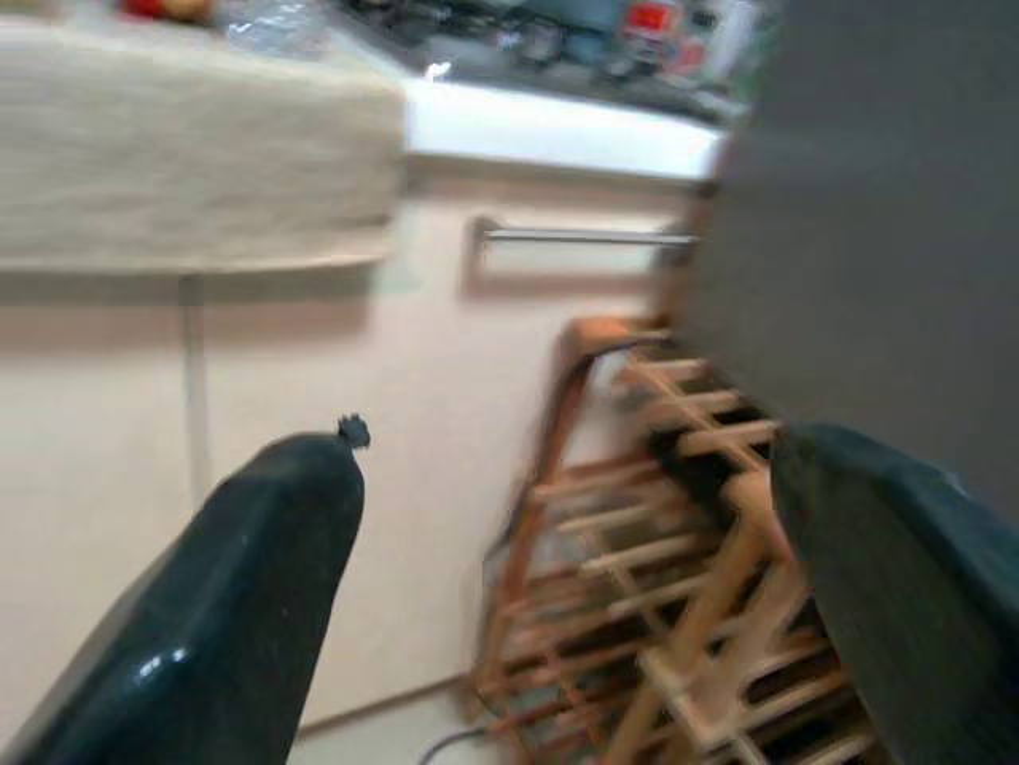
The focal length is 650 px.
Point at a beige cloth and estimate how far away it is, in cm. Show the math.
Pixel: (164, 150)
Edge pixels: (201, 32), (201, 271)
Size in pixels = 271 - 32 = 239 px
Real size ≈ 13.5 cm
Distance = focal length · real size / size in pixels = 650 · 13.5 / 239 = 36.7 cm
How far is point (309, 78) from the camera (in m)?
0.356
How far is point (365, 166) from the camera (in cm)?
38.5
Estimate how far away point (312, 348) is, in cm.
46.2
